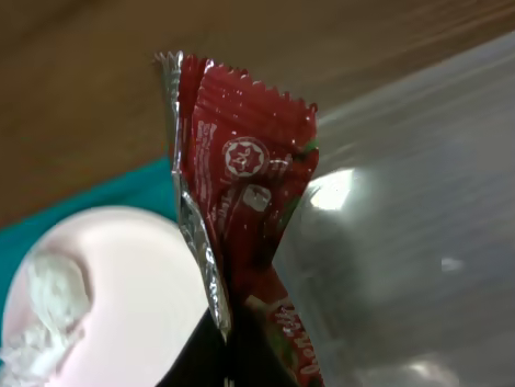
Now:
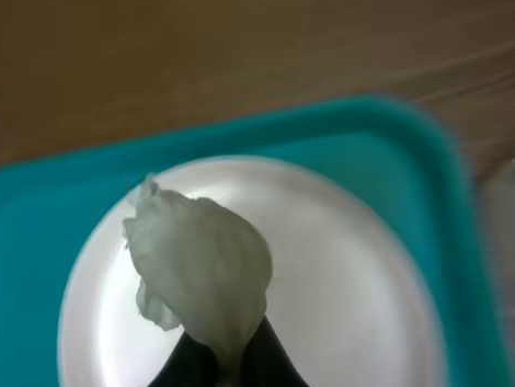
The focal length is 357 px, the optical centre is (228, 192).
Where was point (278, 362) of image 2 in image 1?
on the gripper
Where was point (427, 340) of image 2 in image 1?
hidden
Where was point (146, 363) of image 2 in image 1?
[75, 371]
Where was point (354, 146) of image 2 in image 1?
hidden
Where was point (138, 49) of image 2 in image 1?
[33, 139]
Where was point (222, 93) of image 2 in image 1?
[98, 162]
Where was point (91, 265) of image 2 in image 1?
[22, 309]
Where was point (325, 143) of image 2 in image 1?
[171, 186]
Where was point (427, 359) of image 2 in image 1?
hidden
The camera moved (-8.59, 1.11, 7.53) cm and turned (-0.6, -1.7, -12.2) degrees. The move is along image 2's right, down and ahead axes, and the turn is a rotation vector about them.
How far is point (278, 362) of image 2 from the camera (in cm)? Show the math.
Match in image 1: it moves with the camera, so can't triangulate
Depth: about 6.4 cm
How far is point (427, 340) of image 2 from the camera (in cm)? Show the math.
Match in image 1: hidden, so can't triangulate
Depth: about 15.9 cm
